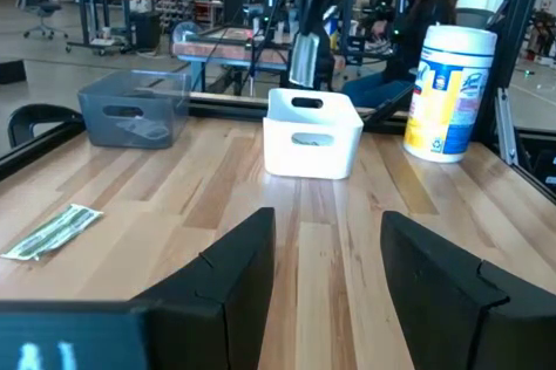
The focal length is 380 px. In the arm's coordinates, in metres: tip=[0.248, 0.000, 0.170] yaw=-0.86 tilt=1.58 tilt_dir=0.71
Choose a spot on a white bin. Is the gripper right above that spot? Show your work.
White bin: at (320, 136)
Spot straight below the gripper: below the image
Offset right in the image ≈ 0.020 m
Offset up in the image ≈ 0.410 m
Image right, in the arm's axes = (cos(yaw), sin(yaw)) = (cos(-0.86), sin(-0.86)) = (0.652, -0.758)
Image up, in the arm's axes = (-sin(yaw), cos(yaw)) = (0.758, 0.652)
Move = offset right · image right + offset up · image up = 0.020 · (0.652, -0.758) + 0.410 · (0.758, 0.652) = (0.324, 0.252) m
New position = tip + move = (0.248, 0.000) + (0.324, 0.252) = (0.572, 0.252) m
Distance to move = √(0.324² + 0.252²) = 0.410 m
Lined up (within 0.02 m)? 0.410 ≥ 0.02, so no
